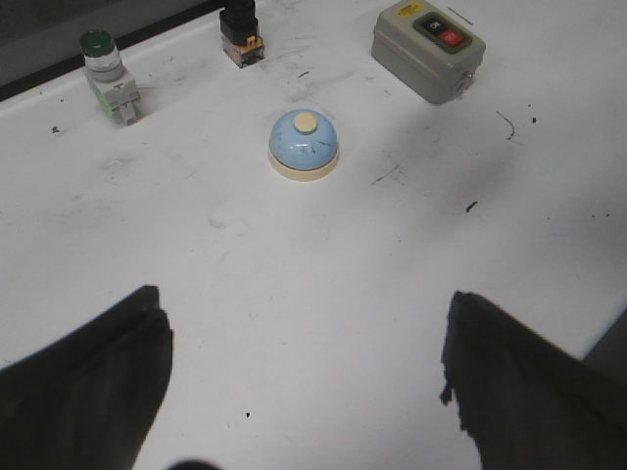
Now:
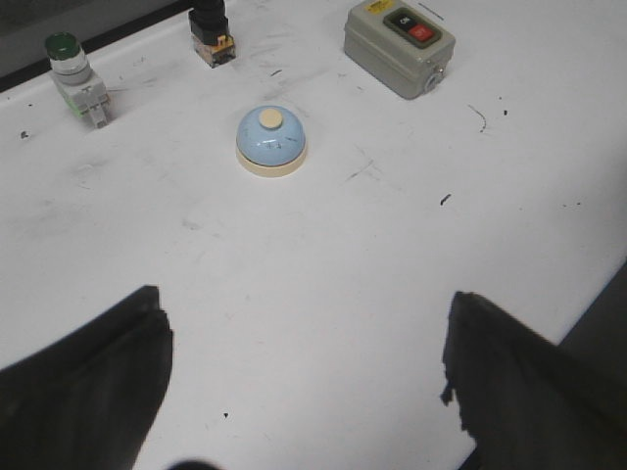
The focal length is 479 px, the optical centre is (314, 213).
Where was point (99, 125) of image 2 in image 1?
[129, 122]
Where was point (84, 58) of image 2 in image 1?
[118, 55]
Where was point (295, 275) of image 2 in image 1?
[318, 278]
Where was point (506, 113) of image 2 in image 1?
[535, 120]
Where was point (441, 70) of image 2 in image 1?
[470, 76]
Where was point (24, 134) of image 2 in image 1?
[55, 129]
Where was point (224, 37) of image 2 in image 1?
[254, 38]
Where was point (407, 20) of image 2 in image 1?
[437, 24]
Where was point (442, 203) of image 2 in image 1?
[468, 210]
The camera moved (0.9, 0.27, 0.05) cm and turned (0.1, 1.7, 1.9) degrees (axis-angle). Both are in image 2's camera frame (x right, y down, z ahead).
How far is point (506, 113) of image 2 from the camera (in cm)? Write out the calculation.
Same point in image 1: (535, 120)
Lens distortion: small
Corrected for the turn = (535, 120) rotated by (-0.1, -1.7, -1.9) degrees = (515, 115)
Parallax in x = 515 - 506 = 9 px, too small to triangulate
Depth by eye: about 48.5 cm
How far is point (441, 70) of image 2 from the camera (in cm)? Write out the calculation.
Same point in image 1: (470, 76)
Lens distortion: small
Corrected for the turn = (470, 76) rotated by (-0.1, -1.7, -1.9) degrees = (450, 73)
Parallax in x = 450 - 441 = 9 px, too small to triangulate
Depth by eye: about 47.3 cm
